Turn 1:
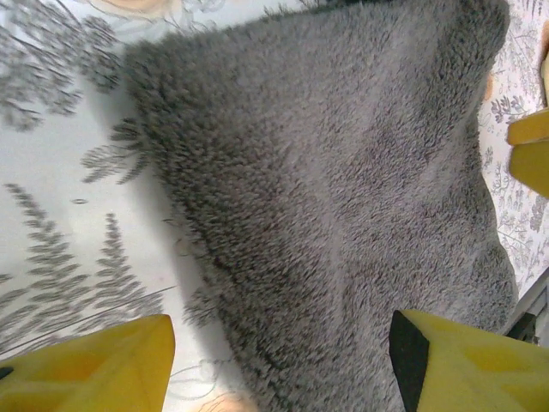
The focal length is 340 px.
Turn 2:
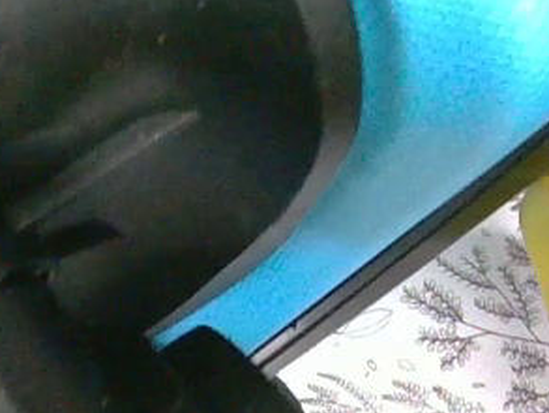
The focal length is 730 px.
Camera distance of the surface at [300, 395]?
~25.9 cm
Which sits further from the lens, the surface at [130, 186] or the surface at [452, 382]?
the surface at [452, 382]
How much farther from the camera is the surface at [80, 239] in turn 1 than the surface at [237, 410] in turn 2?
3.7 cm
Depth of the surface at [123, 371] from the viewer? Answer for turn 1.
~6.7 cm
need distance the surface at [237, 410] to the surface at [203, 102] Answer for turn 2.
~3.1 cm
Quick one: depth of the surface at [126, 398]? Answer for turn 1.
~6.8 cm
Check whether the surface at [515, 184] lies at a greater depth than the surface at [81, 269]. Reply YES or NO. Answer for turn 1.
YES
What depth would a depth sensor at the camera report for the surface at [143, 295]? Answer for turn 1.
~12.3 cm
